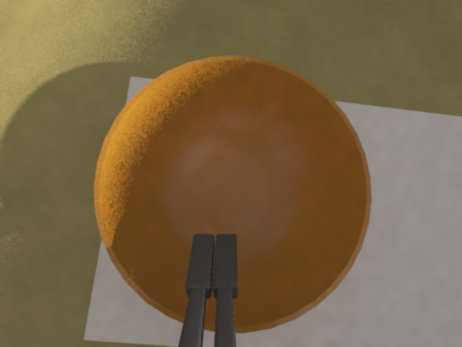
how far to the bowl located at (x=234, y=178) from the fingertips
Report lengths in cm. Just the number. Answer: 7.9
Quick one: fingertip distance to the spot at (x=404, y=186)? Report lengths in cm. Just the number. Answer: 18.2
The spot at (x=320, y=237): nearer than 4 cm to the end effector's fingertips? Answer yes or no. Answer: No.
